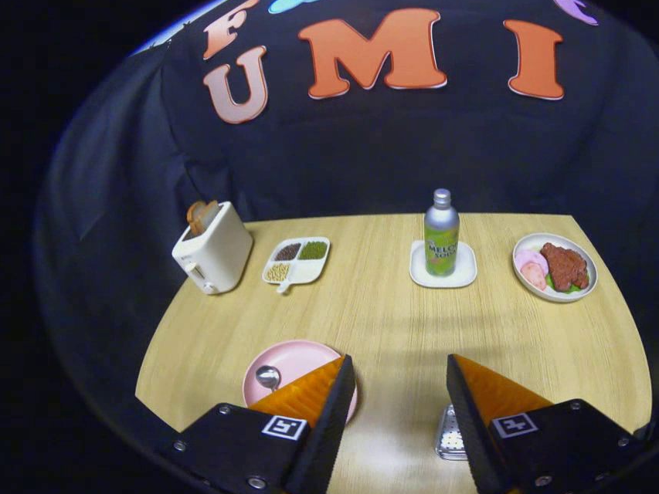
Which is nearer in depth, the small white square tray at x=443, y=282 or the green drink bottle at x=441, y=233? The green drink bottle is closest.
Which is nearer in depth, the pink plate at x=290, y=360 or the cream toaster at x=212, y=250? The pink plate is closest.
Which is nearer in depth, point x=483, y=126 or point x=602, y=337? Point x=602, y=337 is closest.
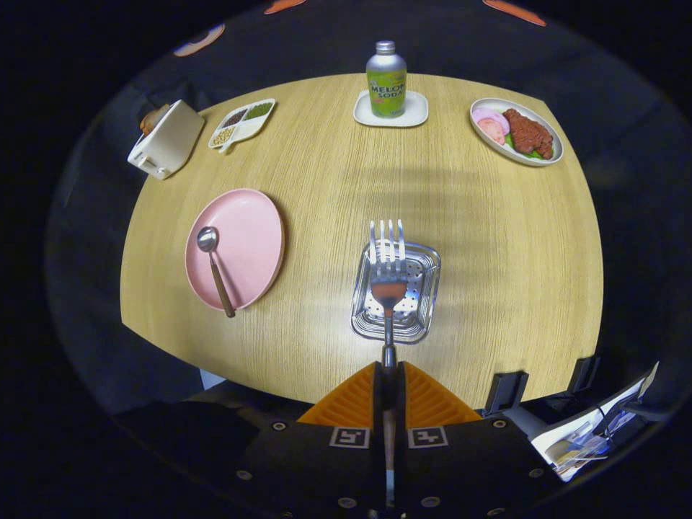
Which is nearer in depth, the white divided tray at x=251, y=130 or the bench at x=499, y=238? The bench is closest.
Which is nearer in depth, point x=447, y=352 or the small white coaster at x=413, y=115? Point x=447, y=352 is closest.
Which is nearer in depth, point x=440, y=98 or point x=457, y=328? Point x=457, y=328 is closest.
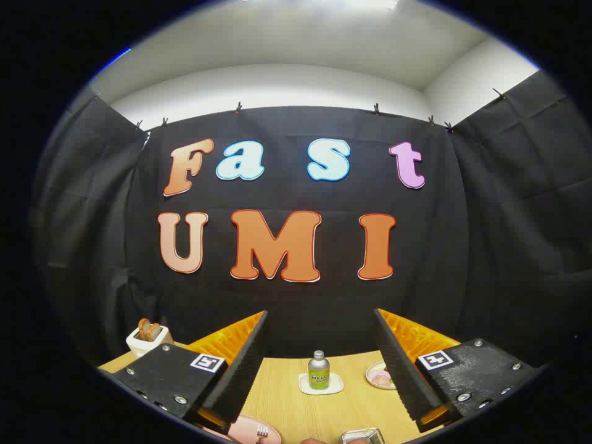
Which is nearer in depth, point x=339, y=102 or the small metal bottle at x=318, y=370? The small metal bottle at x=318, y=370 is closest.
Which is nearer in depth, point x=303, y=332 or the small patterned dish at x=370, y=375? The small patterned dish at x=370, y=375 is closest.
